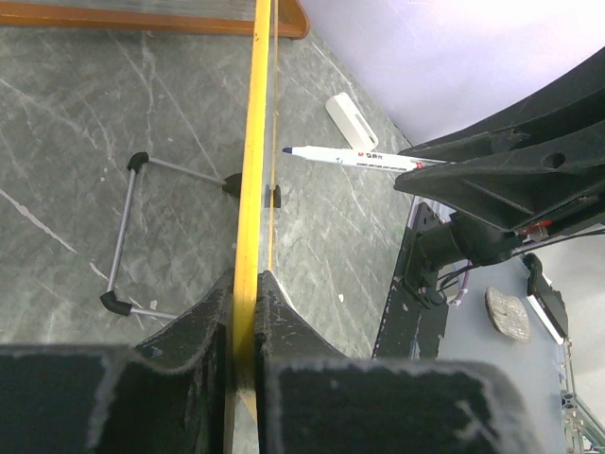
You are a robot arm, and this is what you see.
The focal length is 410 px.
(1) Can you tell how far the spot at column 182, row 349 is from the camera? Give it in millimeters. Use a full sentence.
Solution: The camera is separated from the spot at column 182, row 349 by 79 mm.
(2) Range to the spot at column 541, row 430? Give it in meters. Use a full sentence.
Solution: The camera sees the spot at column 541, row 430 at a depth of 0.739 m.
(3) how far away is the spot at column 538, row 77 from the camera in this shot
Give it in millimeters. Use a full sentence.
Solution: The distance from the camera to the spot at column 538, row 77 is 726 mm.
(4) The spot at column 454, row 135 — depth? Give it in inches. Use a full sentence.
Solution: The spot at column 454, row 135 sits 9.7 in from the camera.
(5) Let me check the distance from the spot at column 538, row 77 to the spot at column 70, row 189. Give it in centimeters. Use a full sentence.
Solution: The real-world distance between the spot at column 538, row 77 and the spot at column 70, row 189 is approximately 74.9 cm.
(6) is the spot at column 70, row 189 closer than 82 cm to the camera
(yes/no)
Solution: yes
